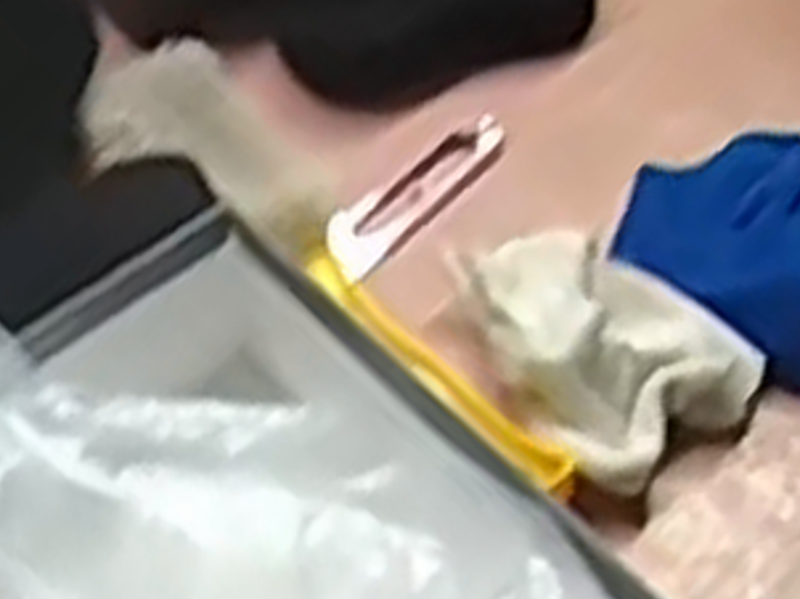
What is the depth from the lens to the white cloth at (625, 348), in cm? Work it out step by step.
Edges: (450, 254), (649, 482)
Real size across the view: about 10.1 cm
Size in pixels = sqrt((649 - 450)^2 + (482 - 254)^2) = 303 px
Focal length: about 2120 px
Depth = focal length * real size / size in pixels = 2120 * 10.1 / 303 = 70.7 cm
